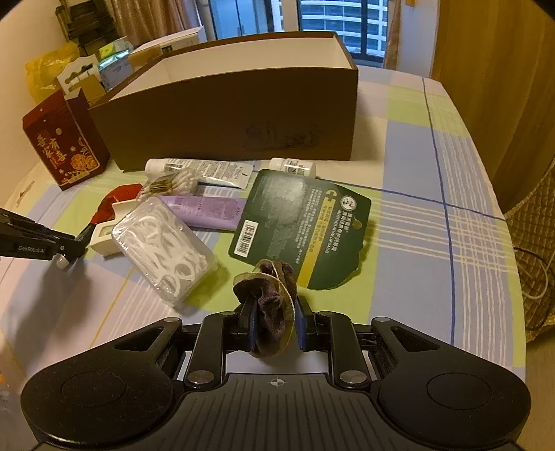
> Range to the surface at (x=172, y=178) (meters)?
0.271 meters.
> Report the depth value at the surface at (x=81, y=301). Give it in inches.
Somewhere near 8.6 inches.
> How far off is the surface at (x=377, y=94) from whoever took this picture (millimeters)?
Maybe 415 millimeters.
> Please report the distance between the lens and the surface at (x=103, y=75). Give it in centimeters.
That's 83.6 centimeters.
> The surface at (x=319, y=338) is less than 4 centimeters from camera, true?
Nope.
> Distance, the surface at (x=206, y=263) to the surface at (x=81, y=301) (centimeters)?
It's about 16.7 centimeters.
